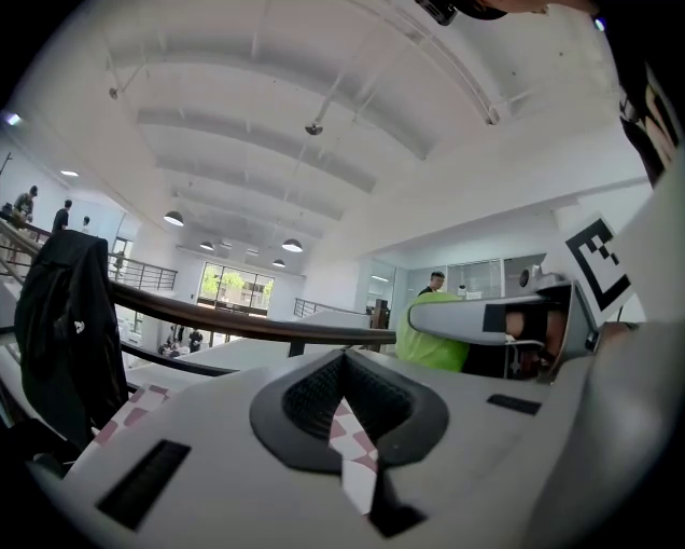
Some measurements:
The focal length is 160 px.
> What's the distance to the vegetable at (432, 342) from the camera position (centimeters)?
12.2 cm
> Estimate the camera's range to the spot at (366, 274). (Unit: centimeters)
373.8 cm
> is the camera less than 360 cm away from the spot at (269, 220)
no
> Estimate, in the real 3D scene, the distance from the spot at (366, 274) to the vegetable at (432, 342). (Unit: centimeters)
364.9 cm
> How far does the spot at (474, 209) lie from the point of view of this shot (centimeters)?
144.6 cm
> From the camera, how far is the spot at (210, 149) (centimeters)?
236.5 cm
